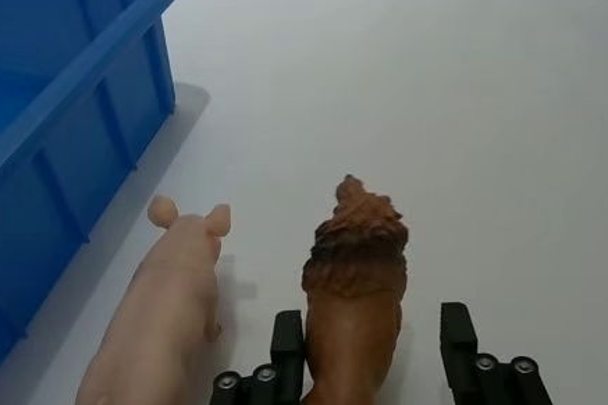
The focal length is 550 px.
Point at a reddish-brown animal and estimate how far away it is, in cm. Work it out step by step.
Pixel: (356, 272)
Edges: (307, 311), (401, 314)
Size in the image = sqrt((401 - 307)**2 + (314 - 311)**2) = 94 px
Actual size ~ 2.8 cm
Distance = focal length * actual size / size in the image = 550 * 2.8 / 94 = 16.4 cm
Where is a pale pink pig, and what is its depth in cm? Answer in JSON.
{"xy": [157, 340], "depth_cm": 15.7}
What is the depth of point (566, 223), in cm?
26.0
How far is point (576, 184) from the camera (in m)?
0.28
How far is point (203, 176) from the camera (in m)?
0.27
